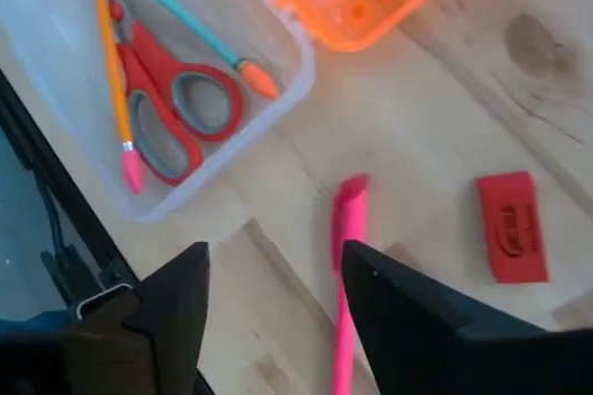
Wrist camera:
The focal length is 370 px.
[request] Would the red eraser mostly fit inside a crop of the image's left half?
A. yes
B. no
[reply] B. no
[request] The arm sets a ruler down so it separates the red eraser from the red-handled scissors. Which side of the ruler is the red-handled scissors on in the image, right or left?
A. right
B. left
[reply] B. left
